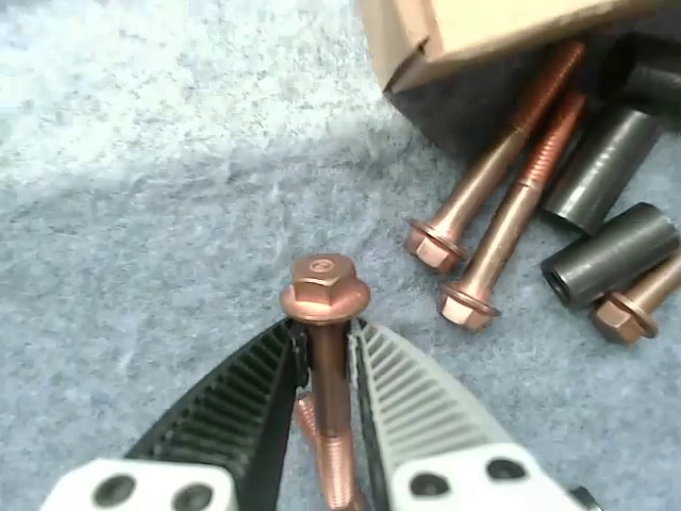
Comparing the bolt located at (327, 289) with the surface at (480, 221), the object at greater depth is the surface at (480, 221).
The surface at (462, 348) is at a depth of 15.8 centimeters.
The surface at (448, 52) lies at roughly 9.2 centimeters from the camera.
